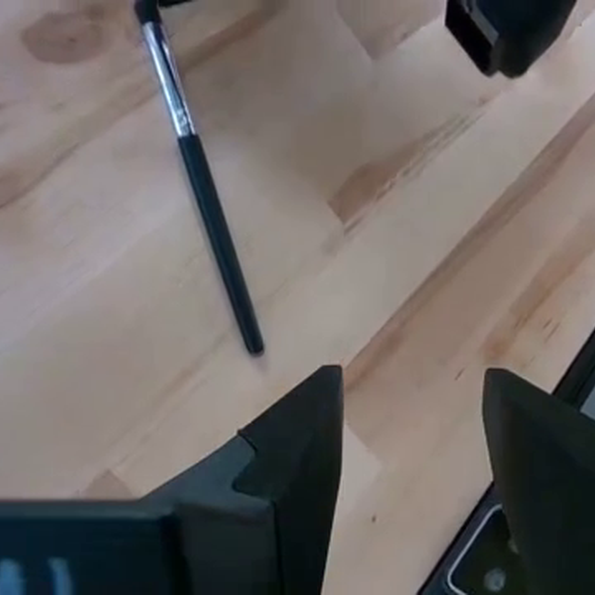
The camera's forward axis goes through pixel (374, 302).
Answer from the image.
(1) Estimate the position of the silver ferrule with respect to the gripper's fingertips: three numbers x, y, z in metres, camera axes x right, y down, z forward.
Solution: (-0.088, -0.113, 0.079)
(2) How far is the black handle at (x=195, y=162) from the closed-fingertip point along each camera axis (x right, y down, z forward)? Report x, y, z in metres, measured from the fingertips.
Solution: (-0.074, -0.069, 0.082)
